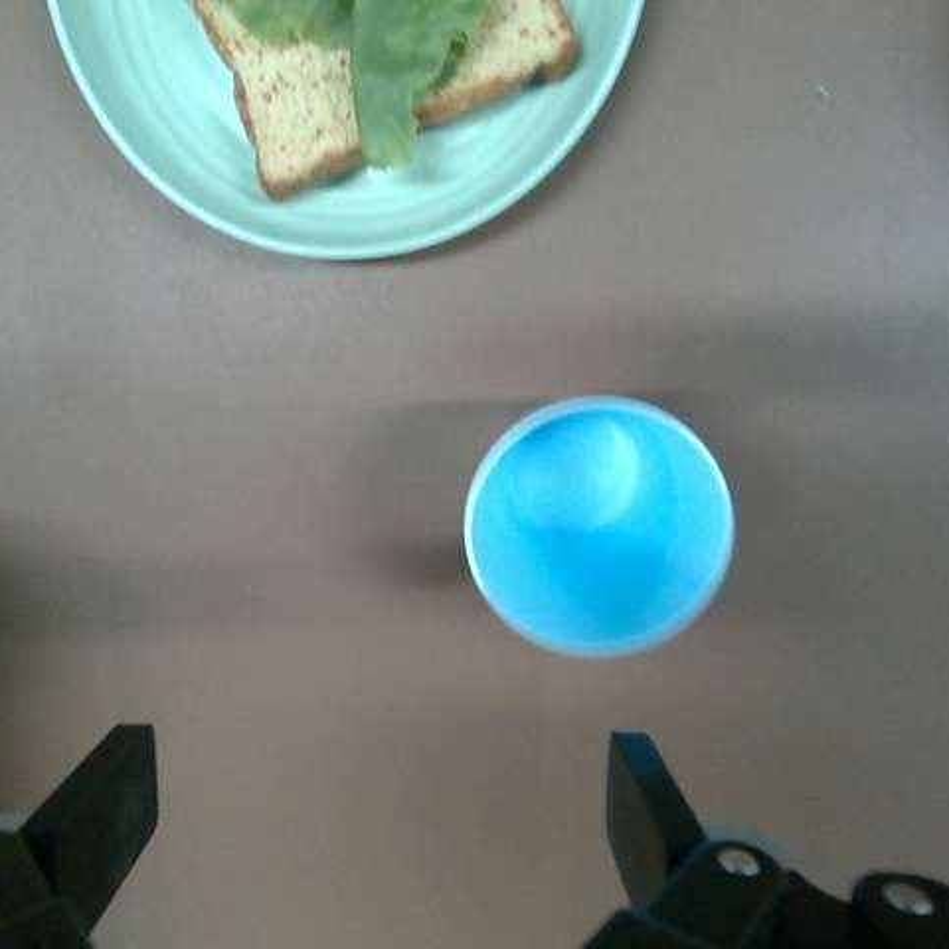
the sky blue cup at (598, 509) less than 13cm from the end effector fingertips
True or false? Answer: false
What's the distance to the plate at (151, 74) from the camera position? Report lengths in centimetres. Answer: 27.1cm
Horizontal and vertical move so the jaws point at the plate at (151, 74)? Report lengths in centimetres. Answer: left by 9.0cm, then up by 19.8cm
